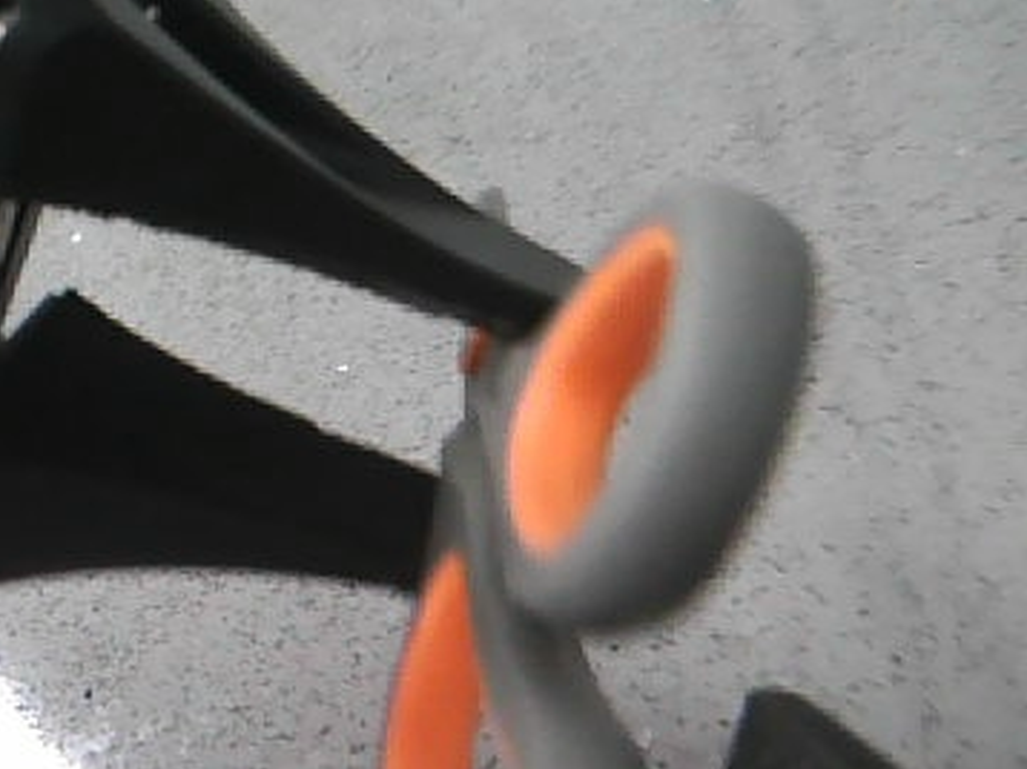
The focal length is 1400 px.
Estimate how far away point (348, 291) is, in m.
0.563
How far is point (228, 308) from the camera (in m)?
0.595
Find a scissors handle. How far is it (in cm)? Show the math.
Position in the image: (638, 420)
Opposite edges: (523, 601), (762, 202)
Size in the image = sqrt((762 - 523)**2 + (601 - 202)**2) = 465 px
True size ~ 3.8 cm
Depth = focal length * true size / size in the image = 1400 * 3.8 / 465 = 11.4 cm
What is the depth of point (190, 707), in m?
0.445
